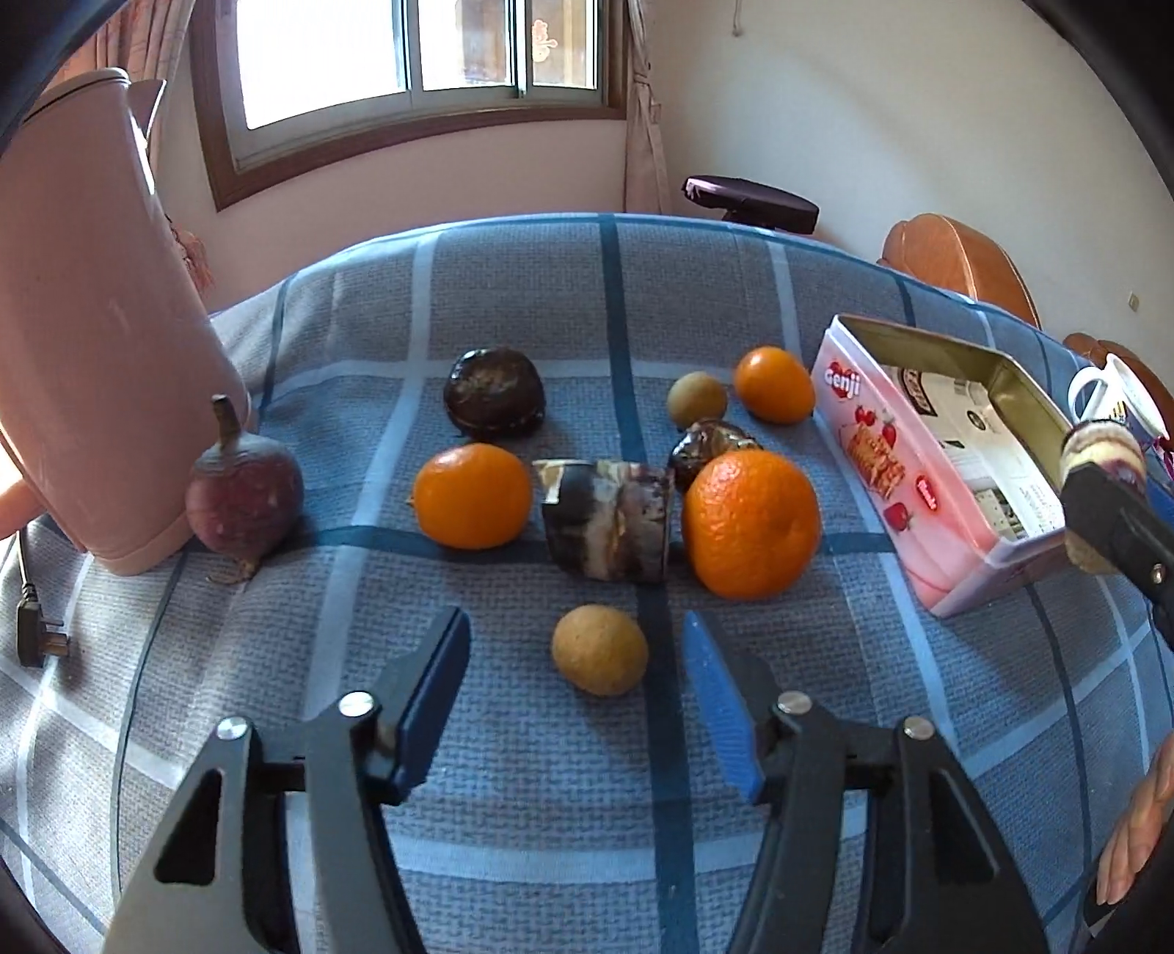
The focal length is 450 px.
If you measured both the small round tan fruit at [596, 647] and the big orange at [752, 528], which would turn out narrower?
the small round tan fruit
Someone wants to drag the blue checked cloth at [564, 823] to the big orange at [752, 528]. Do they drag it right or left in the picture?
right
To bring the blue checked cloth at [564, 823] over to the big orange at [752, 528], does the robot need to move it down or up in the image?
up
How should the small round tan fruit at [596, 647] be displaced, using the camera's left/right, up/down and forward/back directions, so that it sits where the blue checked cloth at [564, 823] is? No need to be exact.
1 centimeter left; 5 centimeters down; 1 centimeter back
